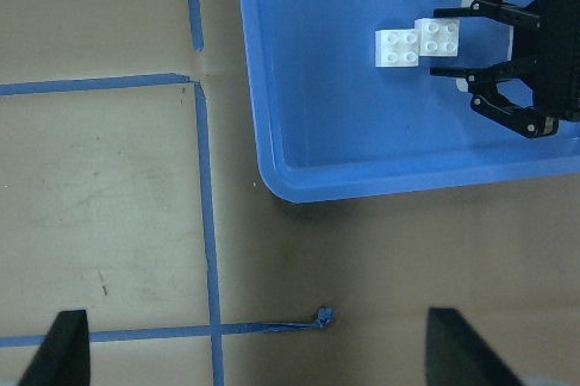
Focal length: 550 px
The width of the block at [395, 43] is 0.036 m.
